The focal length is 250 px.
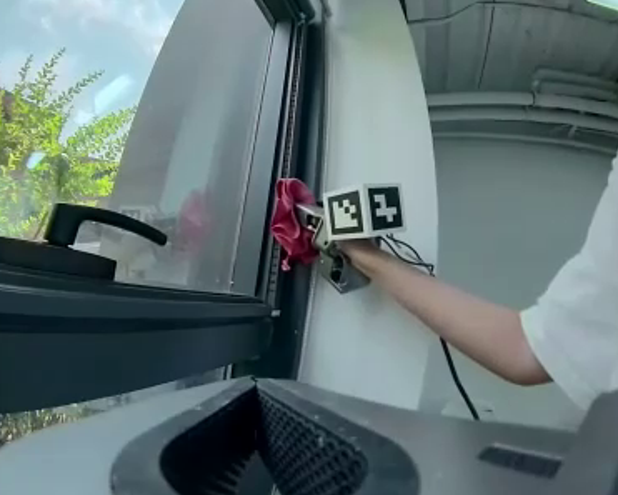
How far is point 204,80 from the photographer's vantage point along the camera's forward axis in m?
0.391

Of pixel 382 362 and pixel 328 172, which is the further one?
pixel 328 172

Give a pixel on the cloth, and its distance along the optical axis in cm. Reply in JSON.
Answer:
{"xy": [292, 220], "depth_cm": 42.7}

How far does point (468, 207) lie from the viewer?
1810 millimetres

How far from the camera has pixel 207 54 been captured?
1.278 ft

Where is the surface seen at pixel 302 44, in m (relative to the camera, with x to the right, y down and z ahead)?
(0.006, -0.514, 0.543)

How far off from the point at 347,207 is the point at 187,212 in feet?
0.848

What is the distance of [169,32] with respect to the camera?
30.0cm

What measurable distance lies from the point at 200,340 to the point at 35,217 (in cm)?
23.6

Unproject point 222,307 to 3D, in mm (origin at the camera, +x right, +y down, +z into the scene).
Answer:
(-108, 77, 299)

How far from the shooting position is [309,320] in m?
0.473

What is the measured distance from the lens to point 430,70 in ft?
4.916

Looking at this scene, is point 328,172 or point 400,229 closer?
point 400,229

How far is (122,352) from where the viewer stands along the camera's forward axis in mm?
171

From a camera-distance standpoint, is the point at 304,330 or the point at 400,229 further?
the point at 304,330

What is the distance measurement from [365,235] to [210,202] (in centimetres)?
28.9

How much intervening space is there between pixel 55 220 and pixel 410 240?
49.3cm

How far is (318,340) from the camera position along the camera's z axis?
462 millimetres
